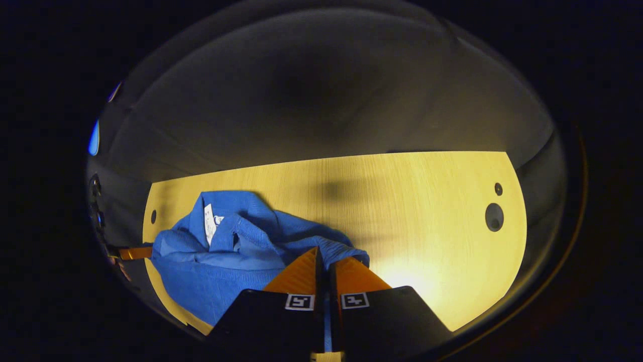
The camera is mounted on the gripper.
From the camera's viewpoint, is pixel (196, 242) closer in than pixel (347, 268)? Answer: no
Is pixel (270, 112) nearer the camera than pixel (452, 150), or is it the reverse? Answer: pixel (270, 112)
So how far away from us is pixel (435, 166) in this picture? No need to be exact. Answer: about 221 millimetres
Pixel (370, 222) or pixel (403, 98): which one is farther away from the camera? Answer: pixel (370, 222)
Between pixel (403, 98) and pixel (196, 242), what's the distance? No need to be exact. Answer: about 415 millimetres
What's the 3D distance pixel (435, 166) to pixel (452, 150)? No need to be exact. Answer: about 69 millimetres
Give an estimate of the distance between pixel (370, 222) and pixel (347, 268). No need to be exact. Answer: about 110 millimetres
